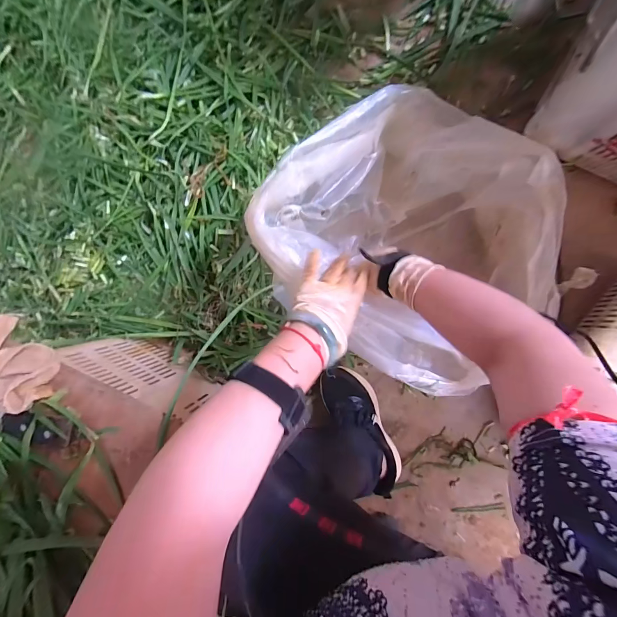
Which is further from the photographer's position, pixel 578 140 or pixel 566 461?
pixel 578 140

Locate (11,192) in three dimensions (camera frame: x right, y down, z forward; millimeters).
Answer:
(-698, -273, 738)

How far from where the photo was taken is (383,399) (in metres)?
0.672

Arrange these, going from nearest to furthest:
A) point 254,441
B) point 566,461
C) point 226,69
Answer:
1. point 566,461
2. point 254,441
3. point 226,69

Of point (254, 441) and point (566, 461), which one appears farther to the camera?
point (254, 441)

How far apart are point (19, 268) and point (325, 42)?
32.38 inches

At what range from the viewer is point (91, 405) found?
343 mm

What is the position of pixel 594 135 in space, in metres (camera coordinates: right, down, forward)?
(0.450, -0.273, 0.494)

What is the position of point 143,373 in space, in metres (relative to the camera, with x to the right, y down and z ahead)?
(-0.300, 0.119, 0.570)

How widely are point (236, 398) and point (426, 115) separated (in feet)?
1.872

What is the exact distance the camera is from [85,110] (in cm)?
67.2

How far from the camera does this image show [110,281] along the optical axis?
661 millimetres

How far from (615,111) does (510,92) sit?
24.6 centimetres

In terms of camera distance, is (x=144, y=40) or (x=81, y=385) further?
(x=144, y=40)

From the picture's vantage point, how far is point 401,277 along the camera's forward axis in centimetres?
38.4

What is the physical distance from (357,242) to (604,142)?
0.417 meters

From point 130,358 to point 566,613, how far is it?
64.3 cm

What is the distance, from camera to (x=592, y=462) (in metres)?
0.177

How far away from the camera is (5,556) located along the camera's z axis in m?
0.298

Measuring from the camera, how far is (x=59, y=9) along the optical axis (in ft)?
2.365

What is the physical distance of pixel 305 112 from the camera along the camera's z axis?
664 millimetres

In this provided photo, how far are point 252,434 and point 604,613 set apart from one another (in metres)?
0.194

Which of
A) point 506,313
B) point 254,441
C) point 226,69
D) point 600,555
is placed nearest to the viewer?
point 600,555
